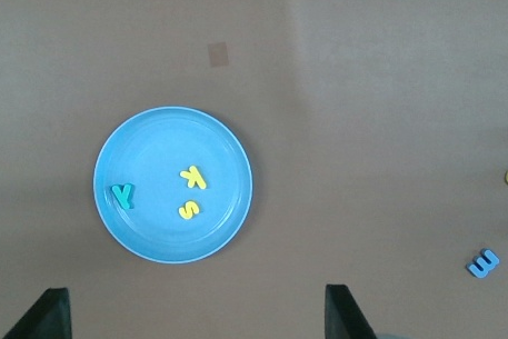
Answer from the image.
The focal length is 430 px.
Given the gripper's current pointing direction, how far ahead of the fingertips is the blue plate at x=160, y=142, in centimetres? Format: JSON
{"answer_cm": 39.0}
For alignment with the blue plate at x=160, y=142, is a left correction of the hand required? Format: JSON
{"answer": true}
